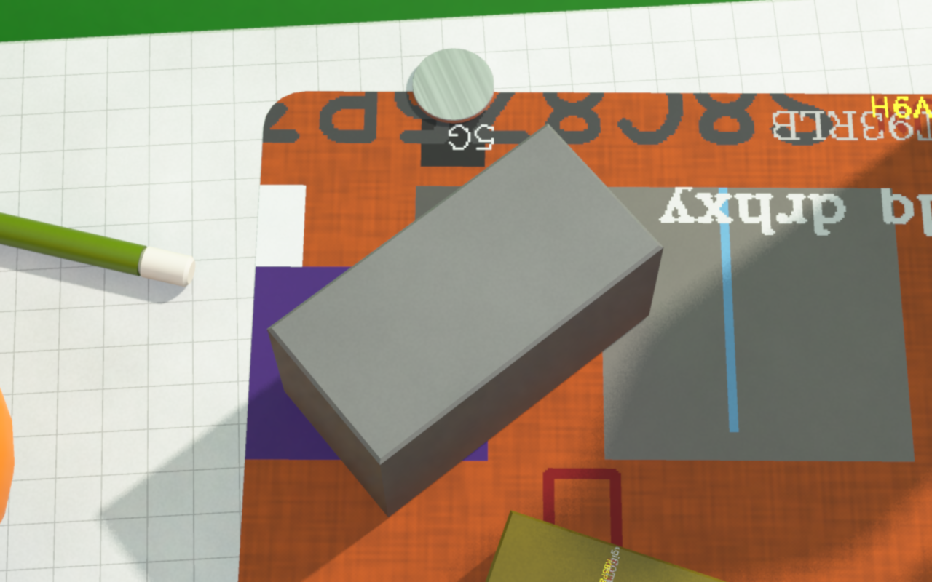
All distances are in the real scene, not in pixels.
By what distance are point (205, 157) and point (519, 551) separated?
149 mm

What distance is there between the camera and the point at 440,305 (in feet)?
1.535

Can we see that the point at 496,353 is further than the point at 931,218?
No

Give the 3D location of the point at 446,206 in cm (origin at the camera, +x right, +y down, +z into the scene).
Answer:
(-0.5, -2.1, 47.8)

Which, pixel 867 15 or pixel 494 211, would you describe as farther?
pixel 867 15

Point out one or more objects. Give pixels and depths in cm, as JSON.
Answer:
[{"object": "block", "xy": [467, 318], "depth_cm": 46.7}]

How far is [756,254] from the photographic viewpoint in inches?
20.59

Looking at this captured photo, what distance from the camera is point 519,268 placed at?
0.472 meters

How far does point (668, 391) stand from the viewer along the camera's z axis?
0.508 metres

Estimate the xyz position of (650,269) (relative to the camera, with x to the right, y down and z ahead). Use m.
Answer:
(0.046, -0.005, 0.482)

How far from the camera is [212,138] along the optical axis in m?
0.538

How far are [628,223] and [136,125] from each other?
0.149 metres

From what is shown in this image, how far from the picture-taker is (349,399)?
45.9 cm

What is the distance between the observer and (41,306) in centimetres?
51.9

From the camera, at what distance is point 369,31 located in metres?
0.551

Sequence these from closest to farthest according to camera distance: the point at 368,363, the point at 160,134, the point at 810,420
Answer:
the point at 368,363 < the point at 810,420 < the point at 160,134

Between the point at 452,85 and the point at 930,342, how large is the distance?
5.81 inches

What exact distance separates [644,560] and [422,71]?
0.521 feet
